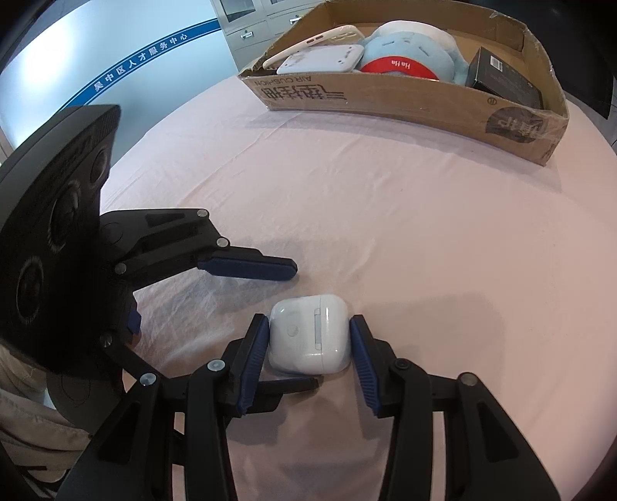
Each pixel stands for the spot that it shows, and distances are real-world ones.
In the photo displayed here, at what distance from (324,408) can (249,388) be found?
51 mm

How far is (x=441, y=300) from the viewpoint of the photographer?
11.4cm

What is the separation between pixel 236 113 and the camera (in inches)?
13.78

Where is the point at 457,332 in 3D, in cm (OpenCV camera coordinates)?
(7.9, 4.2, 10.2)

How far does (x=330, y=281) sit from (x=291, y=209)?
6.9cm

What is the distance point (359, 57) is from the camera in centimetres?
18.0

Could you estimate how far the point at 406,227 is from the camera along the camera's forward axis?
14.4cm

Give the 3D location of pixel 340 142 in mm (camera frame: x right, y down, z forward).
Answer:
(33, -111, 215)

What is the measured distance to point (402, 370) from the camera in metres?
0.069

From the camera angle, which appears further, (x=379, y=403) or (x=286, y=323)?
(x=286, y=323)

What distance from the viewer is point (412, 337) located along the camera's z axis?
0.108 m

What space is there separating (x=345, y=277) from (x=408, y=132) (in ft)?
0.569

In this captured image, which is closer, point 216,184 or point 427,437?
point 427,437

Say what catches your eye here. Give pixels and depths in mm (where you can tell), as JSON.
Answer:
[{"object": "light blue plush toy", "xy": [417, 50]}, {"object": "phone case", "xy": [309, 42]}, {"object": "open cardboard box", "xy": [405, 96], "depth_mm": 177}, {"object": "pink tablecloth", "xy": [386, 216], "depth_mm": 153}, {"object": "black box", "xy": [505, 79]}, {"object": "white earbud case", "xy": [311, 333], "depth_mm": 101}]

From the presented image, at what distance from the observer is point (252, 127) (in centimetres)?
28.8

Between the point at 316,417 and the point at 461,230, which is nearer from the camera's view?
the point at 316,417

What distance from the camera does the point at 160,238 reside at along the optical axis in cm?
11.2

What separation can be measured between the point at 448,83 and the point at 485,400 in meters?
0.219
